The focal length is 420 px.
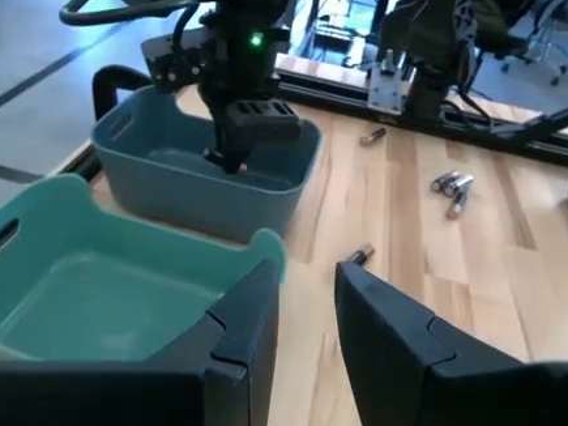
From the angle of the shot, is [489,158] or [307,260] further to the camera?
[489,158]

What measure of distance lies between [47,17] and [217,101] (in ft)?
10.81

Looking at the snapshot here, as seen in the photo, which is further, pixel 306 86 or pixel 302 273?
pixel 306 86

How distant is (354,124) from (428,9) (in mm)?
176

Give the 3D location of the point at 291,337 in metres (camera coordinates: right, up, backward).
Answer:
(0.006, -0.100, -0.340)

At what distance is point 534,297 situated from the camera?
0.42 metres

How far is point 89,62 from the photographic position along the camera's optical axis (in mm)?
2505

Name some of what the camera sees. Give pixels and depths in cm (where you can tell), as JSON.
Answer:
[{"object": "darker bin", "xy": [204, 166]}, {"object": "teal bin", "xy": [73, 284], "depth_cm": 34.1}]

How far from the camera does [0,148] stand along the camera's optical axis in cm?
176.2

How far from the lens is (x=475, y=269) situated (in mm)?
435

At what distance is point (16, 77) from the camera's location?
2235 millimetres

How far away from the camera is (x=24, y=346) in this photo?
29.4 centimetres

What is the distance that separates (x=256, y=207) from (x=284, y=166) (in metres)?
0.13

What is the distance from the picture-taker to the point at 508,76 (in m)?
3.21

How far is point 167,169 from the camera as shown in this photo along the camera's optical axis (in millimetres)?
362

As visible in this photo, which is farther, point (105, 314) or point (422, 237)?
point (422, 237)

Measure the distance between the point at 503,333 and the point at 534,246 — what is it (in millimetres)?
149

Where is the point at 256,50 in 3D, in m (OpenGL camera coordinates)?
(-0.022, 0.132, -0.340)
